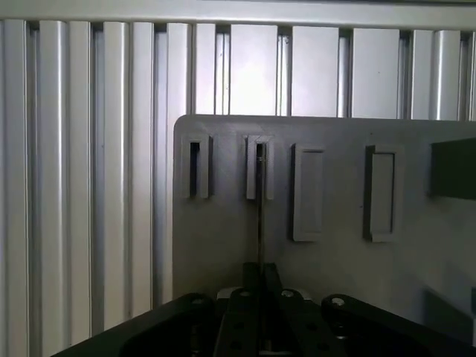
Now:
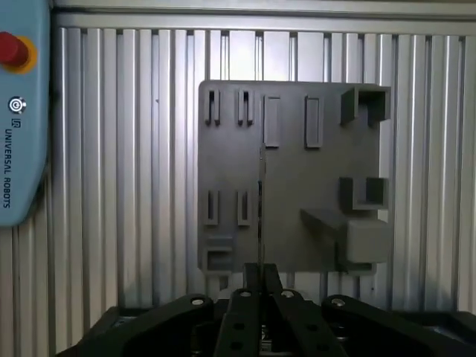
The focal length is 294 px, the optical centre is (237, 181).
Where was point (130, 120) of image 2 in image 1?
[52, 186]
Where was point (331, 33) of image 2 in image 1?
[412, 29]
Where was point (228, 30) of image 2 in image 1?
[229, 24]
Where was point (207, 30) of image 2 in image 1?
[192, 24]
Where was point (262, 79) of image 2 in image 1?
[289, 109]
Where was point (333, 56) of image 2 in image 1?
[416, 71]
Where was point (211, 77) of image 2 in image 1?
[198, 108]
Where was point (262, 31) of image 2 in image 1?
[290, 26]
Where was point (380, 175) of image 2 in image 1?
out of view
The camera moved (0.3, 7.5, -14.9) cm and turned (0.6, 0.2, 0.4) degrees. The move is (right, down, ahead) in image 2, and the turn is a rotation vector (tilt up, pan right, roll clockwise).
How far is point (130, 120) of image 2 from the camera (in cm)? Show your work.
Match in image 1: (52, 186)
Lens distortion: small
Corrected for the turn = (52, 186) rotated by (-0.6, -0.2, -0.4) degrees = (51, 190)
Disparity in x = 51 - 130 = -79 px
Pixels from centre = 51 - 237 = -186 px
Depth = (focal length * move right - pixels from centre * move ahead) / disparity = (294 * 0.3 - (-186) * (-14.9)) / (-79) = (88.2 - 2771.4) / (-79) = -2683.2 / (-79) = 34.0 cm
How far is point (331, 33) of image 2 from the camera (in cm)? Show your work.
Match in image 1: (412, 29)
Lens distortion: small
Corrected for the turn = (412, 29) rotated by (-0.6, -0.2, -0.4) degrees = (409, 32)
Disparity in x = 409 - 331 = 78 px
Pixels from centre = 409 - 237 = 172 px
Depth = (focal length * move right - pixels from centre * move ahead) / disparity = (294 * 0.3 - 172 * (-14.9)) / 78 = (88.2 - (-2562.8)) / 78 = 2651 / 78 = 34.0 cm
